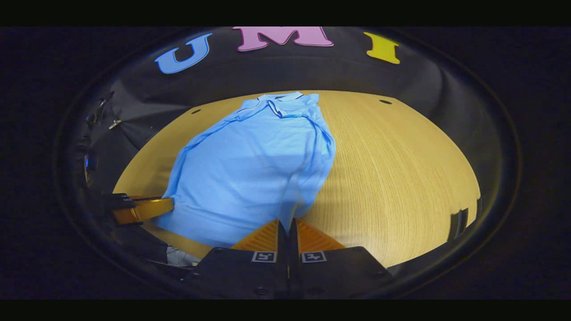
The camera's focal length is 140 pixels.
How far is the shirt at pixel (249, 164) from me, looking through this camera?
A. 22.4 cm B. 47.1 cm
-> A
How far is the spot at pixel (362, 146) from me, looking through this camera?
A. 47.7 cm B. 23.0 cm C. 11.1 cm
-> B
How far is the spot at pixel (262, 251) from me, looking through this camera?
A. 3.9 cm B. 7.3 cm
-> B
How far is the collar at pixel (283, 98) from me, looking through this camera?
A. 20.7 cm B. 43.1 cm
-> B
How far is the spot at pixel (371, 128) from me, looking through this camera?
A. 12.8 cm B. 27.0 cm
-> B
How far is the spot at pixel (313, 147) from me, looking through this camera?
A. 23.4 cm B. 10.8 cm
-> A
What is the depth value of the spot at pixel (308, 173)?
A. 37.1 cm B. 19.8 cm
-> B
